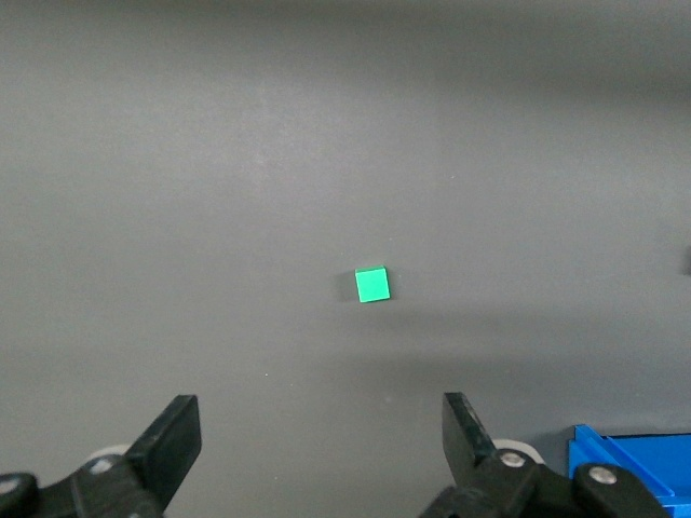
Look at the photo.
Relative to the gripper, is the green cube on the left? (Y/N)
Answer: N
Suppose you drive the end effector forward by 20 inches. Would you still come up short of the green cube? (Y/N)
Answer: N
